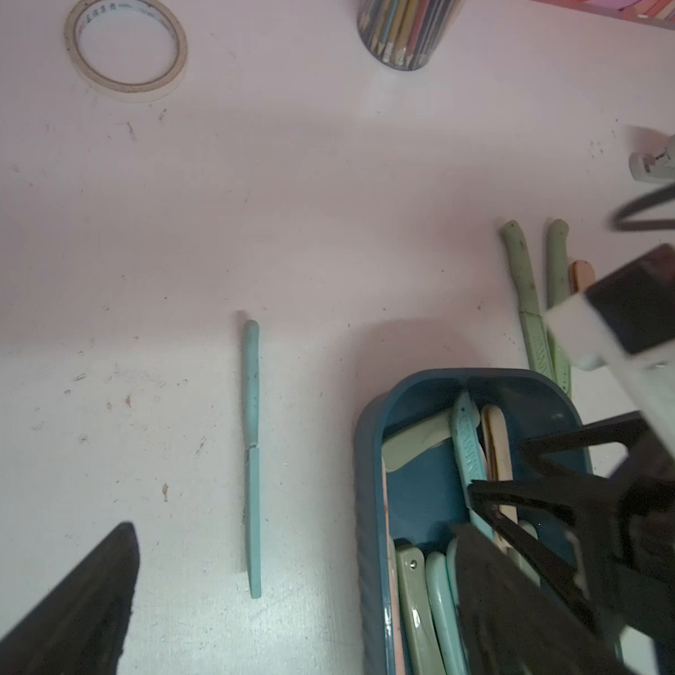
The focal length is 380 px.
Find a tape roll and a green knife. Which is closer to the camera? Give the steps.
Tape roll: pixel (141, 92), depth: about 29.6 cm
Green knife: pixel (539, 357), depth: about 34.0 cm
Compare the depths: 29.6 < 34.0
Closer: tape roll
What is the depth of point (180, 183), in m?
0.297
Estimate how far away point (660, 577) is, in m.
0.145
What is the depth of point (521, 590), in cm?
7.0
